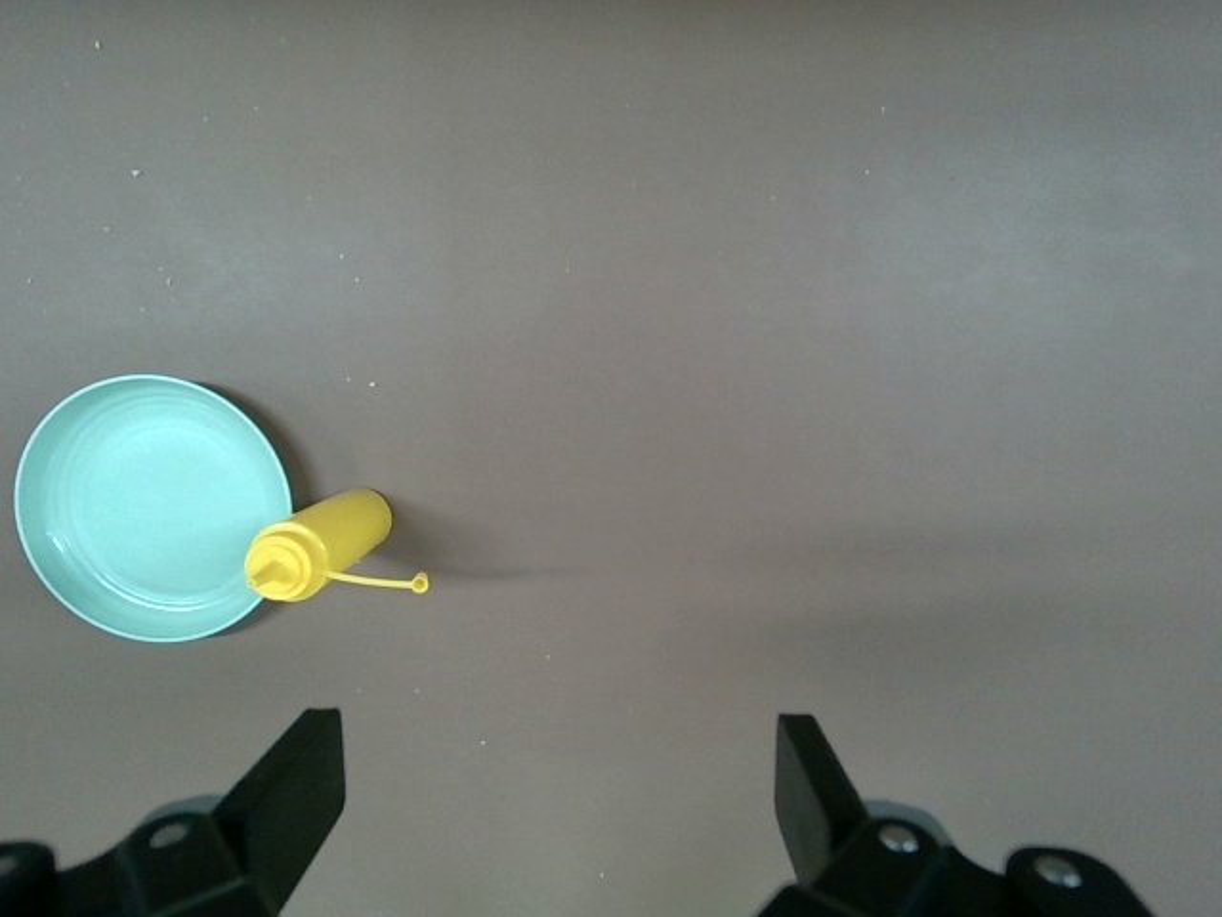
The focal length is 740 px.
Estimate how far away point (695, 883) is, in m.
0.61
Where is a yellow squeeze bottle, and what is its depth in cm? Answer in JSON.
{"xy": [302, 553], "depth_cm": 41.3}
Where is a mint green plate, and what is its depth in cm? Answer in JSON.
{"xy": [149, 482], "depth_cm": 54.8}
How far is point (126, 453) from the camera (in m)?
0.54
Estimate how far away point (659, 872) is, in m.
0.60
